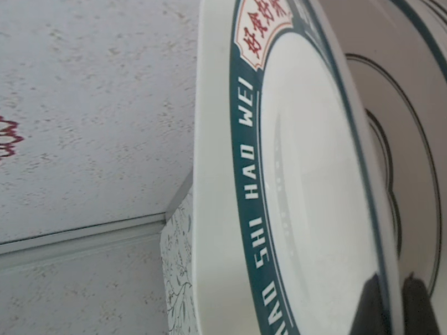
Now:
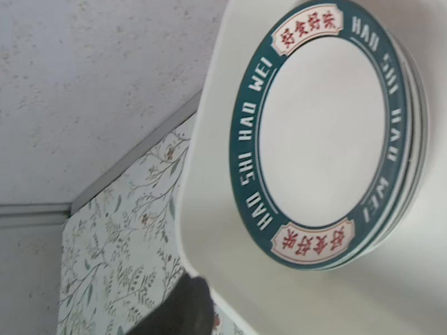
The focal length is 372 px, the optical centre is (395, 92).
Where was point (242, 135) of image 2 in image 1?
[249, 192]
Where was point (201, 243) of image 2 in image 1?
[227, 327]
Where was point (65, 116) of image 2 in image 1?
[112, 146]
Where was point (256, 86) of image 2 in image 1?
[246, 119]
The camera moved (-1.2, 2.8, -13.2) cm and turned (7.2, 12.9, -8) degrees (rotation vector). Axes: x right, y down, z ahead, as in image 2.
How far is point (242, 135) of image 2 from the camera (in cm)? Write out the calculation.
Match in image 1: (249, 192)
Lens distortion: small, but non-square pixels can throw off triangulation
Depth ≈ 32.3 cm
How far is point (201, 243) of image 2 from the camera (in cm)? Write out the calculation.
Match in image 1: (227, 327)
Lens distortion: small, but non-square pixels can throw off triangulation
Depth ≈ 32.4 cm
